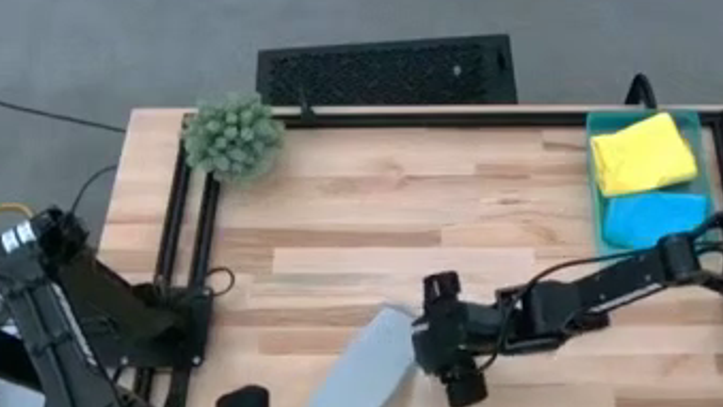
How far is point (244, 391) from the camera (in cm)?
68.9
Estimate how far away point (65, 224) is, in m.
0.657
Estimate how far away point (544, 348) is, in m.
0.809
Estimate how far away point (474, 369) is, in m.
0.955
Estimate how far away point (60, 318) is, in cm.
57.0
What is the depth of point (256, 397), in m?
0.688
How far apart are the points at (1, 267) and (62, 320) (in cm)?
8.2
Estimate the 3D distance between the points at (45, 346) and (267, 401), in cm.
21.6
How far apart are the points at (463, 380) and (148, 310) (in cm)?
42.3
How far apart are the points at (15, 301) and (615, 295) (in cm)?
57.4
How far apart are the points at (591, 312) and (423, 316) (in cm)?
27.6
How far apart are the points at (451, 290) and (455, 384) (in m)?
0.126
